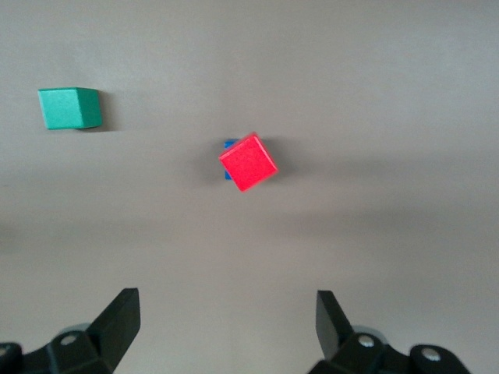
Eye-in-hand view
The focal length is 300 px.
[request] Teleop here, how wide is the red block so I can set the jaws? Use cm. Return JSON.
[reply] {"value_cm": 5.0}
